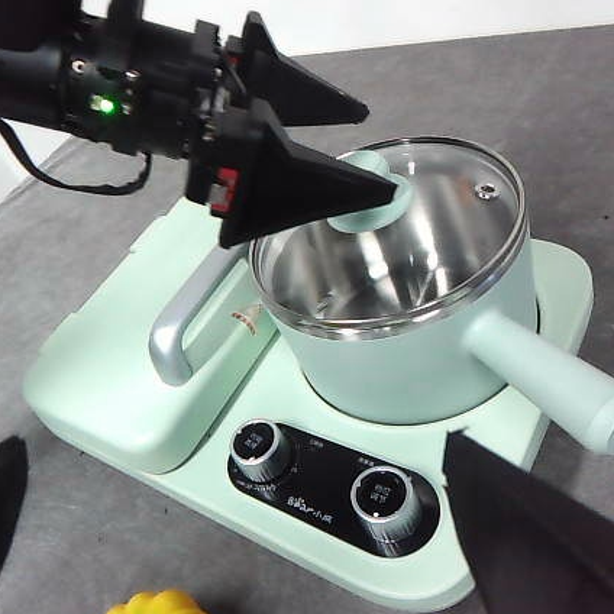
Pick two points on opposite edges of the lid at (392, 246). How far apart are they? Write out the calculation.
True span ~ 15.3 cm
Edge pixels: (297, 327), (498, 157)
Apparent span = sqrt((498 - 297)**2 + (327 - 157)**2) = 263 px
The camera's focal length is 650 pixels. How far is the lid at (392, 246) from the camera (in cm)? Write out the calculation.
Distance = focal length * true span / apparent span = 650 * 15.3 / 263 = 37.8 cm
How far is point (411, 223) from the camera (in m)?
0.377
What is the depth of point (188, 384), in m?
0.429
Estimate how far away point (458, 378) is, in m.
0.354
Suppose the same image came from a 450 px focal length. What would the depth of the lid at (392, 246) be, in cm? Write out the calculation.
Distance = focal length * true span / apparent span = 450 * 15.3 / 263 = 26.2 cm
